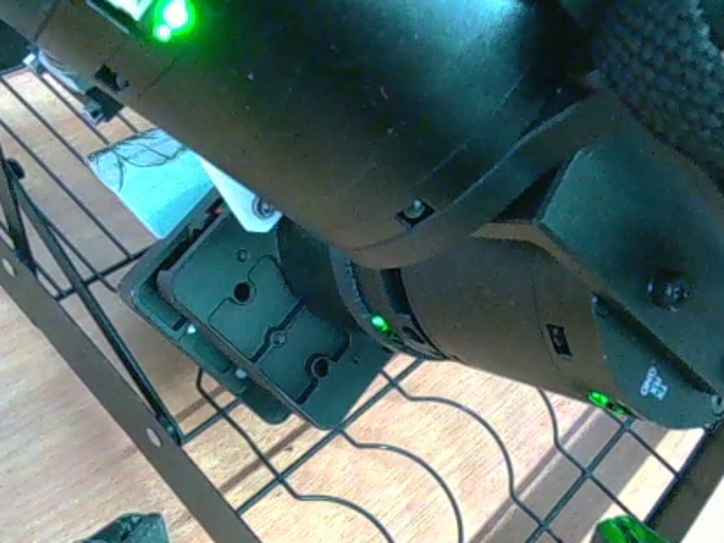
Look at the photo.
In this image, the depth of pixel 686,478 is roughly 0.32 m.
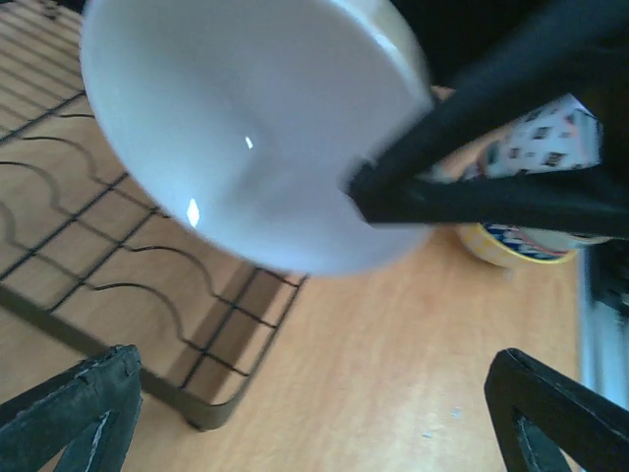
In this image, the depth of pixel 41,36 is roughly 0.40 m.
